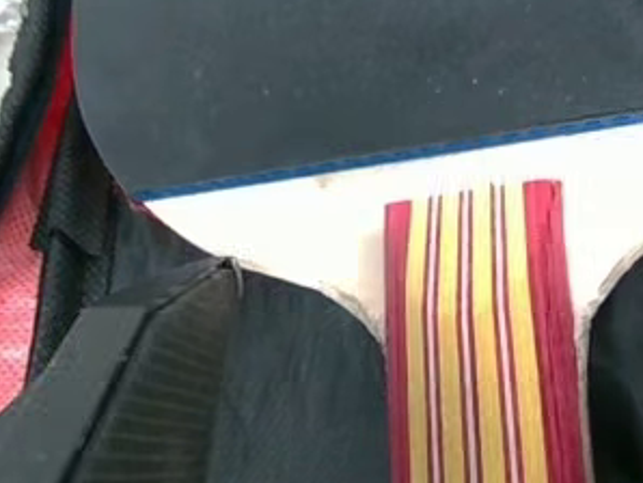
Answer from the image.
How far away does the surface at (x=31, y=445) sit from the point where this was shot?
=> 6.7 centimeters
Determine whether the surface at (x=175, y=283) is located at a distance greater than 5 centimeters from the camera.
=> yes
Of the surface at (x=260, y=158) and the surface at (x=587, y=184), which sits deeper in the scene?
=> the surface at (x=260, y=158)
